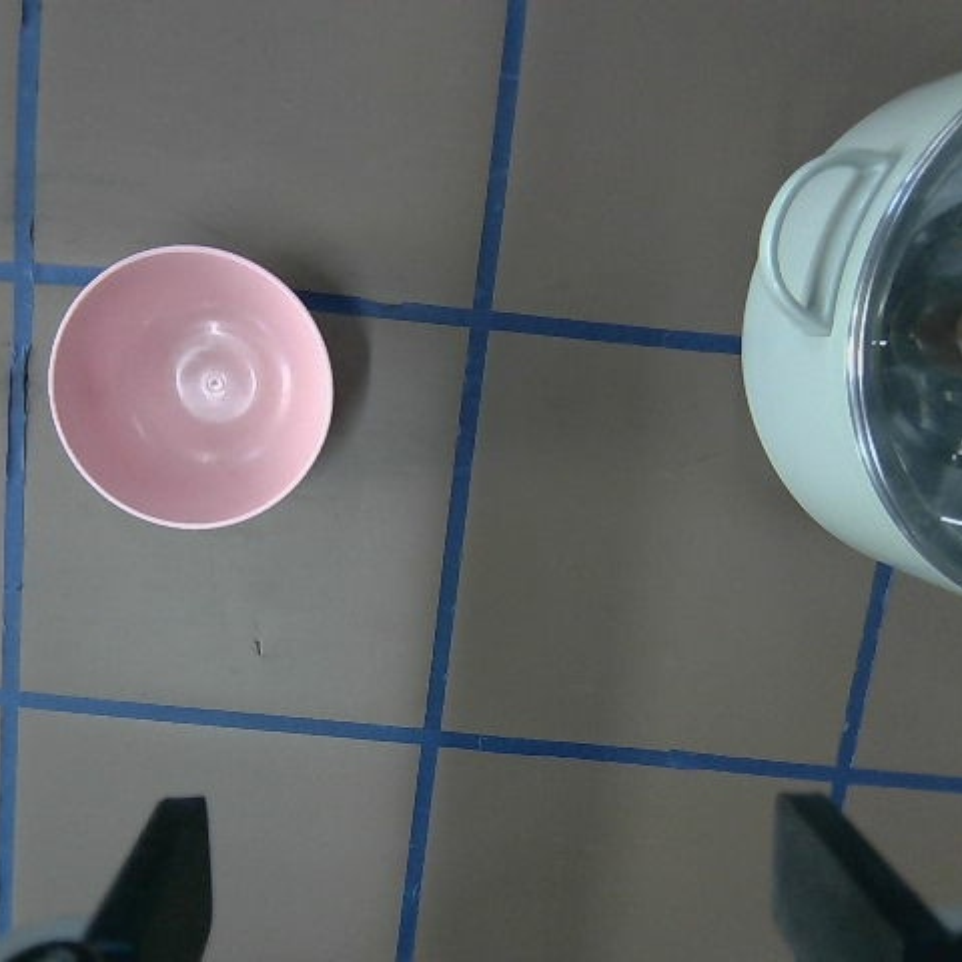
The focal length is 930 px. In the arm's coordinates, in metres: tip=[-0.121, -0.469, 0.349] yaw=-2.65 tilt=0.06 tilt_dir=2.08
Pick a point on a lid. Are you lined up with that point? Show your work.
Lid: pixel (950, 361)
Going straight down, the gripper lands at: (436, 482)
Gap right in the image ≈ 0.245 m
Gap up in the image ≈ 0.066 m
Image right, in the arm's axes = (cos(yaw), sin(yaw)) = (cos(-2.65), sin(-2.65)) = (-0.882, -0.472)
Image up, in the arm's axes = (-sin(yaw), cos(yaw)) = (0.472, -0.882)
Move = gap right × image right + gap up × image up = 0.245 × (-0.882, -0.472) + 0.066 × (0.472, -0.882) = (-0.185, -0.174) m
Target = tip + move = (-0.121, -0.469) + (-0.185, -0.174) = (-0.306, -0.643) m
Distance to move = √((-0.185)² + (-0.174)²) = 0.254 m
Lined up (within 0.02 m)? 0.254 ≥ 0.02, so no
